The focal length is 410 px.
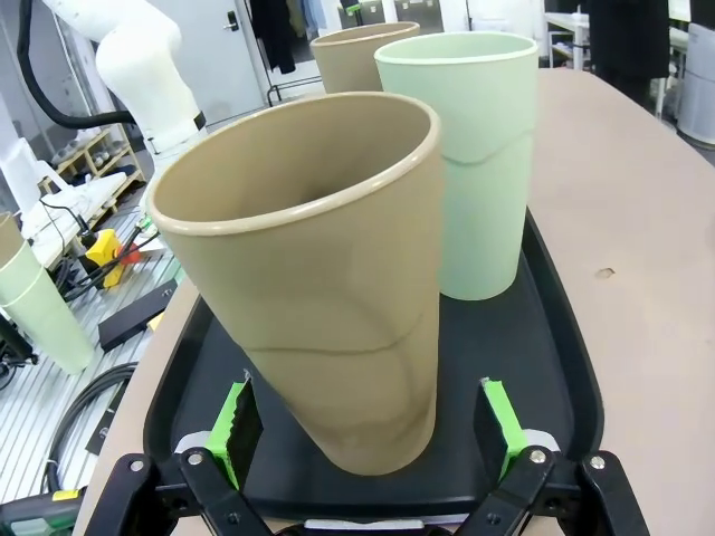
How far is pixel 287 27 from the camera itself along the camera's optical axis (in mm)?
3184

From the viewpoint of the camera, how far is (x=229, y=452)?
0.333ft

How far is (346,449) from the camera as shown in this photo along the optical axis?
16.2 centimetres

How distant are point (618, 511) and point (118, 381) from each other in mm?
535

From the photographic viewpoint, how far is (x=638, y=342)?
0.21 m

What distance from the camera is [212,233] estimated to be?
8.1 cm

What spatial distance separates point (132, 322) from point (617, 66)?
210.1 centimetres

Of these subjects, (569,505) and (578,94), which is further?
(578,94)

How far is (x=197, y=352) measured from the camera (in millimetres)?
269

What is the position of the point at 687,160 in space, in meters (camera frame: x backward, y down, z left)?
(-0.357, -0.141, -0.385)

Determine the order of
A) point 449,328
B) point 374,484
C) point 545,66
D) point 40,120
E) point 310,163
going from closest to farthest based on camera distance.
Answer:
point 310,163
point 374,484
point 449,328
point 40,120
point 545,66

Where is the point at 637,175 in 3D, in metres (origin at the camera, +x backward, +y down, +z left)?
(-0.346, -0.107, -0.285)

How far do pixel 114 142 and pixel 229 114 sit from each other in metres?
1.34

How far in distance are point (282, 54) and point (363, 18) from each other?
0.84 meters

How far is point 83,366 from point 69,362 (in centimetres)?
2.3

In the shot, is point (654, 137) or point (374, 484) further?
point (654, 137)

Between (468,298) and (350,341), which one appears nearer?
(350,341)

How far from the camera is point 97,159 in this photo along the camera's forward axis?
2.51 m

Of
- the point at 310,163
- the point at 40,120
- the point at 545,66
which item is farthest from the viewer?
the point at 545,66

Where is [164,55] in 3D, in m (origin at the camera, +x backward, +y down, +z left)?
(-0.493, -0.335, 0.298)

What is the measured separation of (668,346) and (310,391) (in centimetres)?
22.3

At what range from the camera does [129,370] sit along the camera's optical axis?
453 millimetres

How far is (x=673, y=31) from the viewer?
6.434 feet
